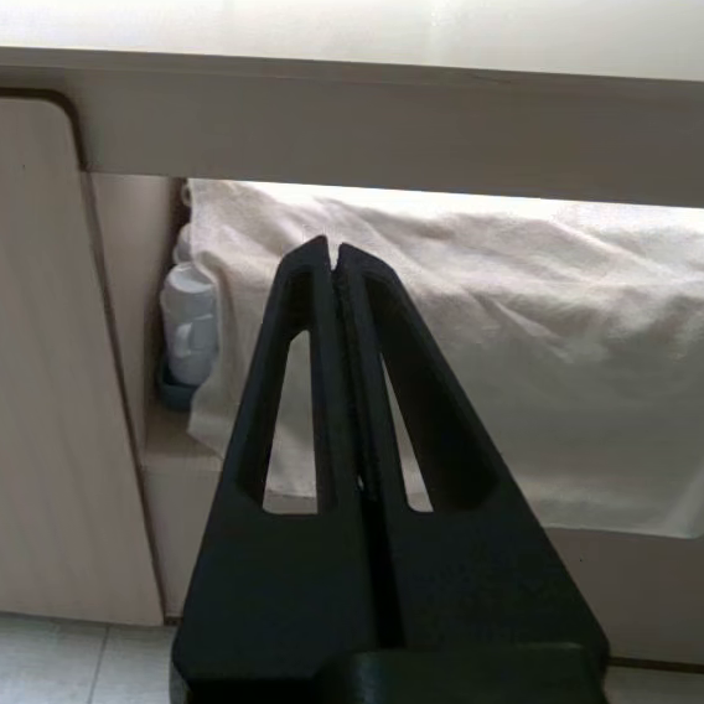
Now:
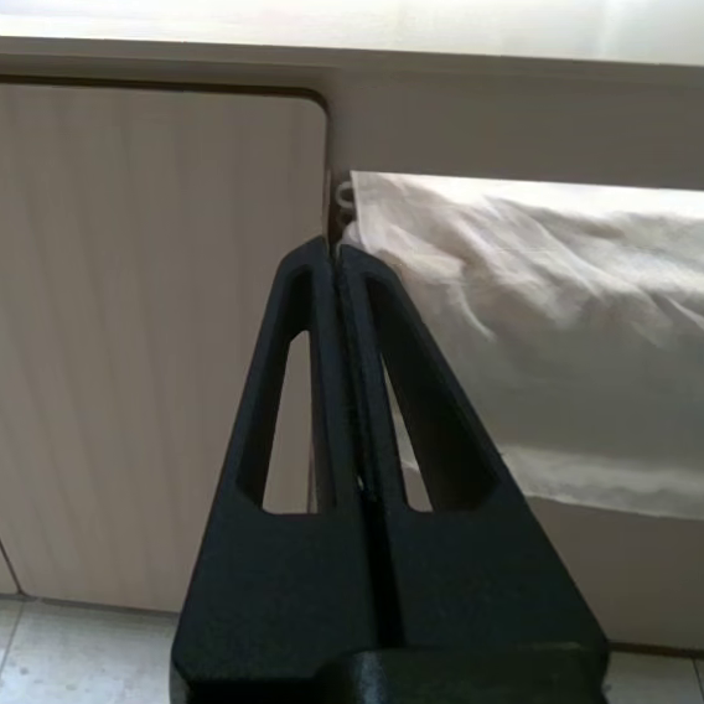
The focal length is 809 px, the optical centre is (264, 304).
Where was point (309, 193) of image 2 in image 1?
[67, 197]
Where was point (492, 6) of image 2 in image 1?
[250, 6]
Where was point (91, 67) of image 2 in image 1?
out of view
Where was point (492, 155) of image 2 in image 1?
[246, 158]
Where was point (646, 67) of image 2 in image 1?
[378, 69]
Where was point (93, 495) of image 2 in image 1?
out of view
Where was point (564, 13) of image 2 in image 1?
[321, 12]
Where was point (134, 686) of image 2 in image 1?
out of view
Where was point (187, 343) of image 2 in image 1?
out of view
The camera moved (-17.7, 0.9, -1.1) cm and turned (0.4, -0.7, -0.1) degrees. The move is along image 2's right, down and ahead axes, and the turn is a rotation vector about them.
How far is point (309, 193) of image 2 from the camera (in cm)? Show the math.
Same point in image 1: (67, 197)
Lens distortion: small
With the camera's turn undone = (67, 197) rotated by (-0.4, 0.7, 0.1) degrees = (78, 203)
Shift in x = 78 - 309 = -231 px
Pixels from centre = 78 - 264 = -186 px
Depth = (focal length * move right - pixels from centre * move ahead) / shift = (809 * (-17.7) - (-186) * (-1.1)) / (-231) = (-14319.3 - 204.6) / (-231) = -14523.9 / (-231) = 62.9 cm
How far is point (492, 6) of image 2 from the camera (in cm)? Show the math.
Same point in image 1: (250, 6)
Lens distortion: small
With the camera's turn undone = (250, 6) rotated by (-0.4, 0.7, 0.1) degrees = (260, 12)
Shift in x = 260 - 492 = -232 px
Pixels from centre = 260 - 264 = -4 px
Depth = (focal length * move right - pixels from centre * move ahead) / shift = (809 * (-17.7) - (-4) * (-1.1)) / (-232) = (-14319.3 - 4.4) / (-232) = -14323.7 / (-232) = 61.7 cm
